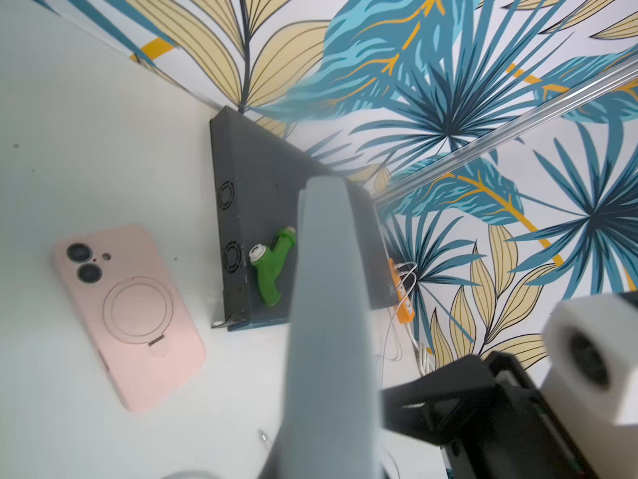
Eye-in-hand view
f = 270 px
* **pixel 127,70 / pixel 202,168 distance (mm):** 133
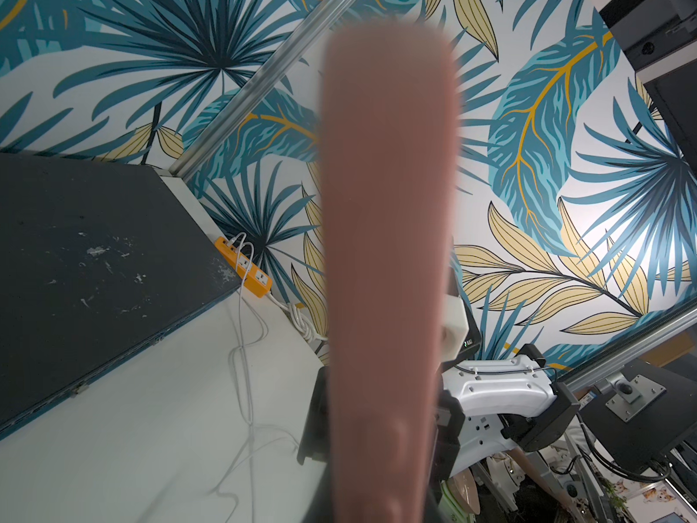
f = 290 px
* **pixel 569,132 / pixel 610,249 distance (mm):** 270
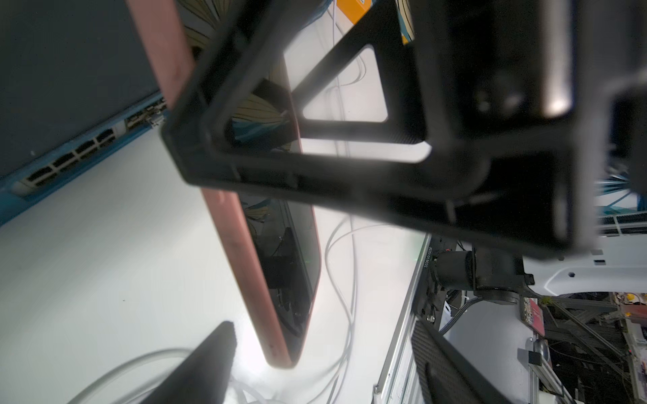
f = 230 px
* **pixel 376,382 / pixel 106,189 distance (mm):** 362
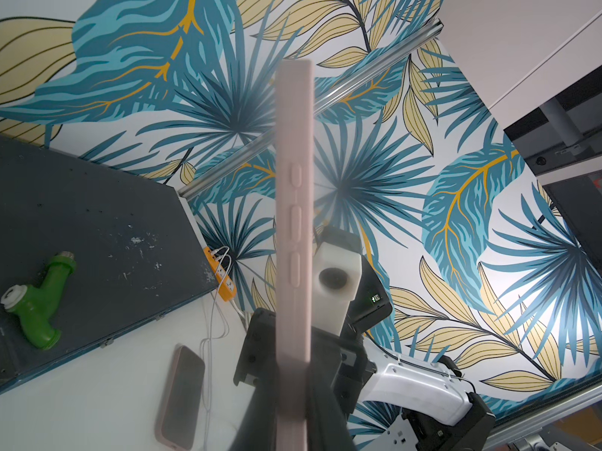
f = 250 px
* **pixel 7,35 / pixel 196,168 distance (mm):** 497
